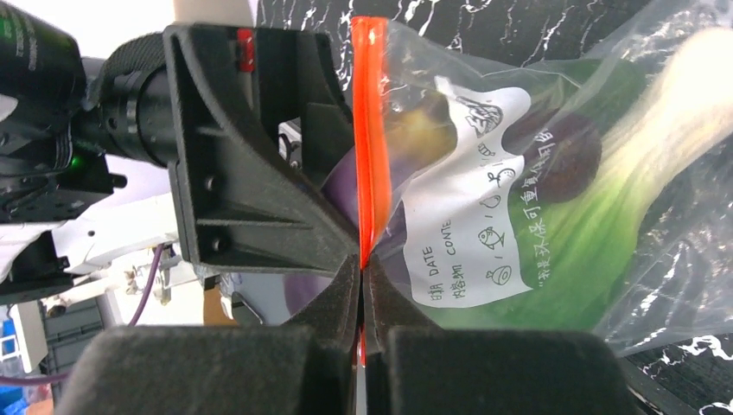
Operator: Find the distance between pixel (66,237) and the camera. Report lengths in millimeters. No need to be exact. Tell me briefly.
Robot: Around 406 millimetres.
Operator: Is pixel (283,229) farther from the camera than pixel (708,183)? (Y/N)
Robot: N.
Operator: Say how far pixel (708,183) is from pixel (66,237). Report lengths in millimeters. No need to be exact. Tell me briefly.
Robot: Estimated: 579 millimetres.
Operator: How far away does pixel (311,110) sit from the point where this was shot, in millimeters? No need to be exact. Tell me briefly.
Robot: Roughly 214 millimetres from the viewpoint.
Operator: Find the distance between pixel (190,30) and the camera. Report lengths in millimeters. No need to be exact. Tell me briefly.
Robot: Close to 129 millimetres.
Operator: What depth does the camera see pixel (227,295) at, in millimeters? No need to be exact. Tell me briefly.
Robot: 984 millimetres, roughly.
